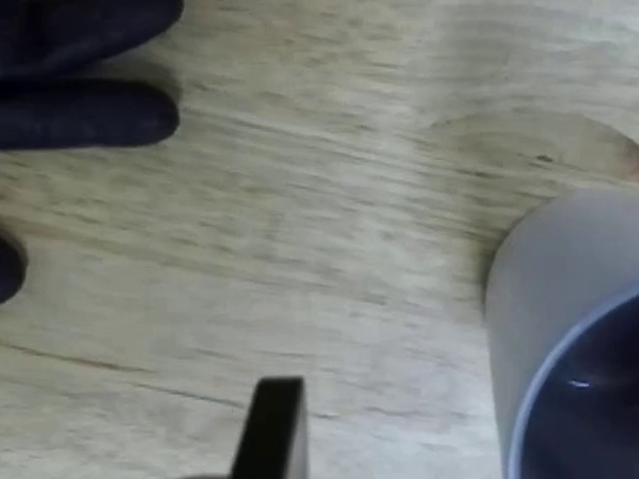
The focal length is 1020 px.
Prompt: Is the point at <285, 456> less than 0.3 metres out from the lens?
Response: yes

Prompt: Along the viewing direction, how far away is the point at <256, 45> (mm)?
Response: 311 millimetres

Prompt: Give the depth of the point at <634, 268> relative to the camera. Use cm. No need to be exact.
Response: 20 centimetres

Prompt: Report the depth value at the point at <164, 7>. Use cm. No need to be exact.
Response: 30 centimetres

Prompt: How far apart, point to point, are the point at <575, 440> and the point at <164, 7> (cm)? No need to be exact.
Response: 17 centimetres

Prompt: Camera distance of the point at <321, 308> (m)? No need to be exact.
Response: 0.33 metres

